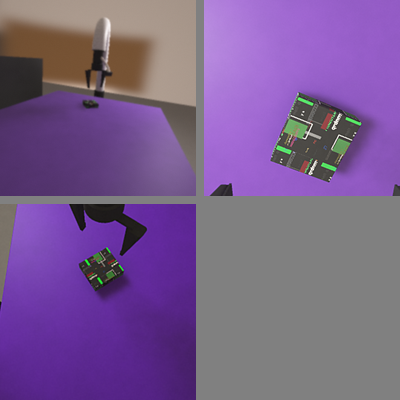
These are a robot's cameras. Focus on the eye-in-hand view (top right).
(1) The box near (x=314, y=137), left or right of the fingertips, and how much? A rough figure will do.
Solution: right: 1 centimetre
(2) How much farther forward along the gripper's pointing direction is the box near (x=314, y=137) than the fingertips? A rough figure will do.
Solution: 9 centimetres
